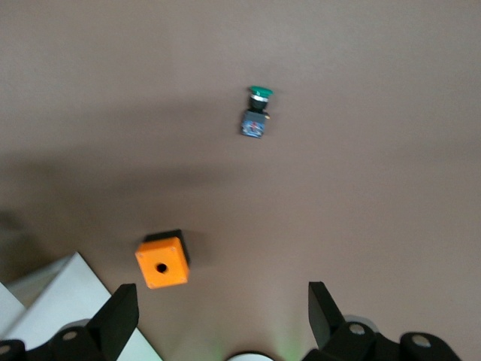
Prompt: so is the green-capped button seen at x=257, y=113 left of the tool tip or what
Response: Nope.

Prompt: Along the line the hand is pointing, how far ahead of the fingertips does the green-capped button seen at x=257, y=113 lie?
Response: Still 321mm.

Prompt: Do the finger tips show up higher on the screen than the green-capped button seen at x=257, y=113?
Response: Nope.

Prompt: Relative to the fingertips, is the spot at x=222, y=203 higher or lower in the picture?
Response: In the picture, the spot at x=222, y=203 appears higher than the fingertips.

